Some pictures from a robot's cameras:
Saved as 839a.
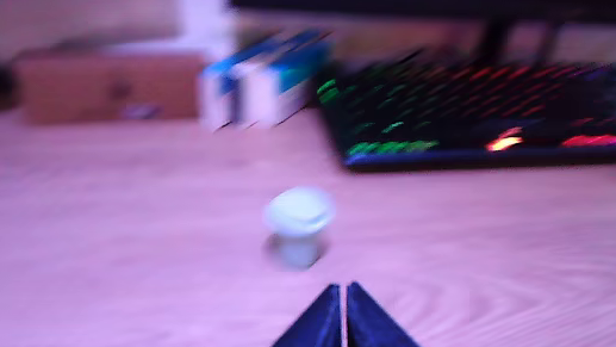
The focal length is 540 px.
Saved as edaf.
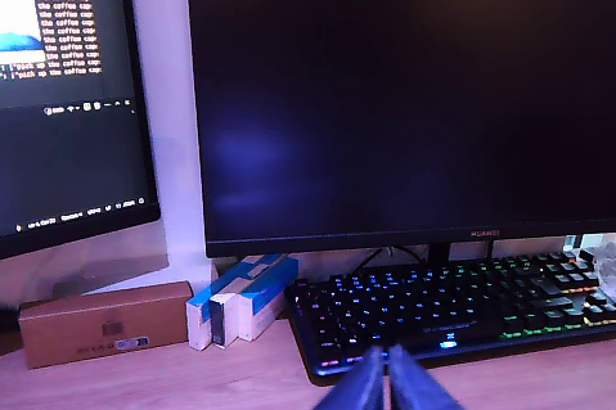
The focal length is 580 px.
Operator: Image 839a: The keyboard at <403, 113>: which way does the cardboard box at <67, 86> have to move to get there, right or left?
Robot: right
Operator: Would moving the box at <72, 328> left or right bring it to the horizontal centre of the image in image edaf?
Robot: right
